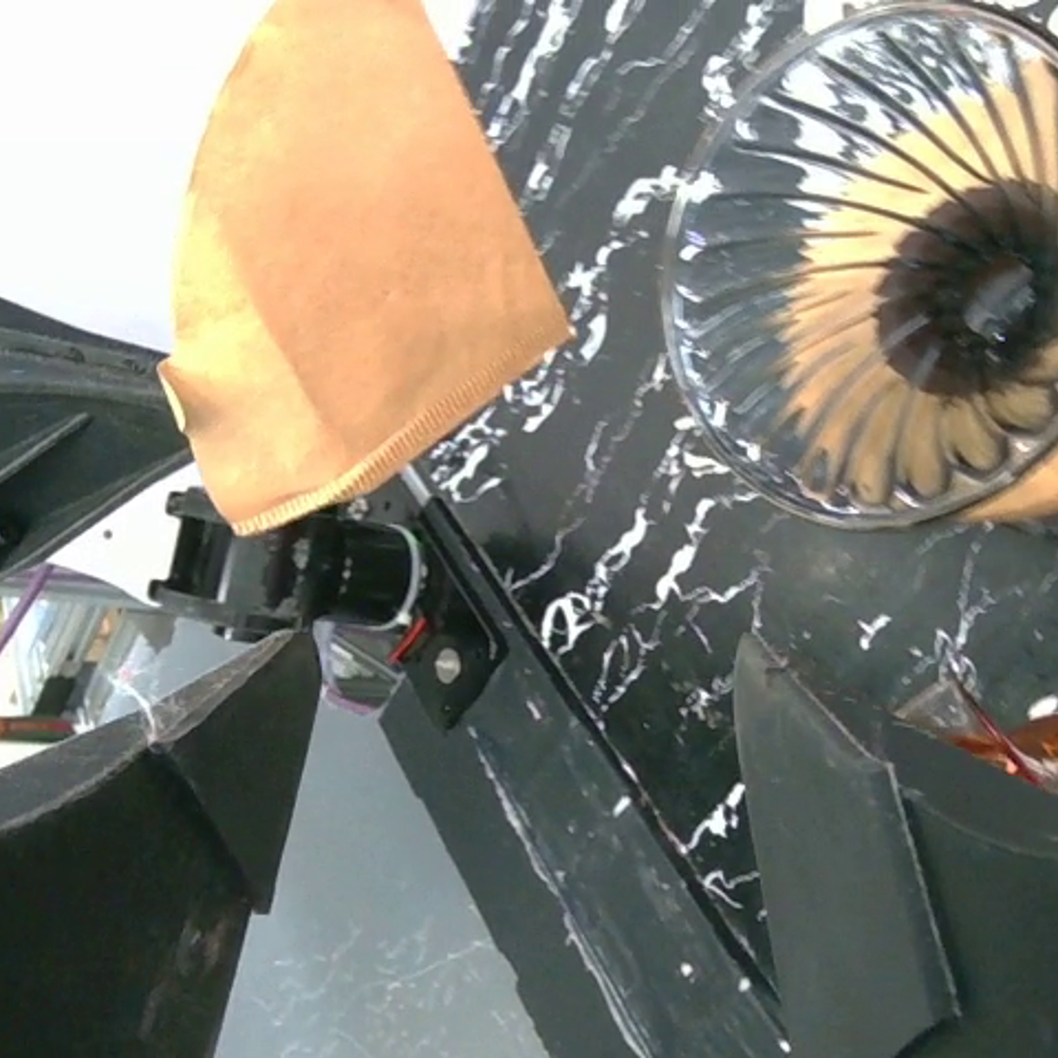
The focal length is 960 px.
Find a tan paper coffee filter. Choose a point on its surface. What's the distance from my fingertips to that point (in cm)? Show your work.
Where the fingertips would meet: pixel (517, 652), depth ≈ 14.9 cm
Tan paper coffee filter: pixel (369, 307), depth ≈ 23.2 cm
Forward = object depth - fingertip depth = 23.2 - 14.9 = 8.3 cm
Right of the fingertips ≈ -4.1 cm
Down from the fingertips ≈ -7.4 cm
Total distance = sqrt(forward^2 + right^2 + down^2) = sqrt(8.3^2 + (-4.1)^2 + (-7.4)^2) = 11.9 cm
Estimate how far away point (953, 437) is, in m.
0.221
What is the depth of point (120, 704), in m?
0.914
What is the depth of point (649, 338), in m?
0.484
